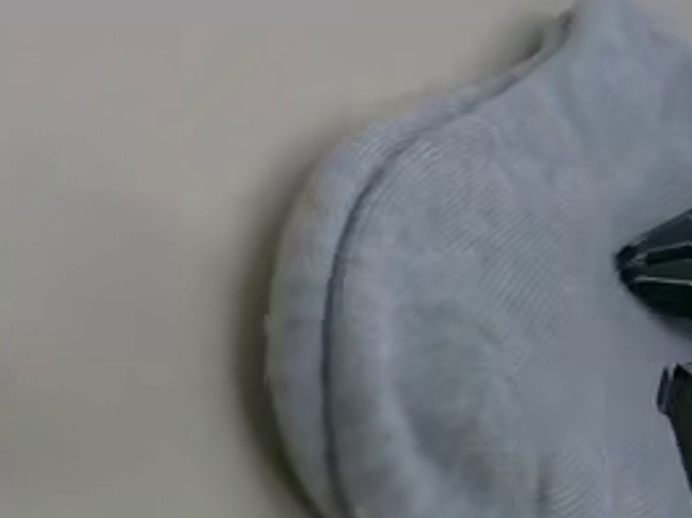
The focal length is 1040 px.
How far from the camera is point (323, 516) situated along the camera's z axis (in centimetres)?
14.4

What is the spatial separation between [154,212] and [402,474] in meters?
0.051

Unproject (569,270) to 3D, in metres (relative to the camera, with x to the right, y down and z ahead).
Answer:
(0.040, 0.002, 0.202)

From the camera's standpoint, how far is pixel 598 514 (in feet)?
0.579

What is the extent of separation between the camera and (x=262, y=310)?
0.148m

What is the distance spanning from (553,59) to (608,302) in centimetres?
5.4

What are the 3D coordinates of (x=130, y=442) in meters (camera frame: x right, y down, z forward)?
(-0.027, 0.023, 0.125)

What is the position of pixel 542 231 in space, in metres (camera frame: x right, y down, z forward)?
(0.035, -0.005, 0.200)

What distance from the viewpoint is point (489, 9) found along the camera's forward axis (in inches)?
9.17

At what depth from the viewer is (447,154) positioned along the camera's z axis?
18.3 centimetres

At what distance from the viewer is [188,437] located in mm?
132

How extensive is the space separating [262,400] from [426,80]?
8.3 centimetres

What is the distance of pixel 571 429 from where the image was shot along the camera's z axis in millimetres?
179

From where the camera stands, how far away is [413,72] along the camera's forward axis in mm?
199

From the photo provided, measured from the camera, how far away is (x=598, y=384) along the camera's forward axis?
0.195m

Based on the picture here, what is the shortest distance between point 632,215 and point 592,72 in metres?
0.032
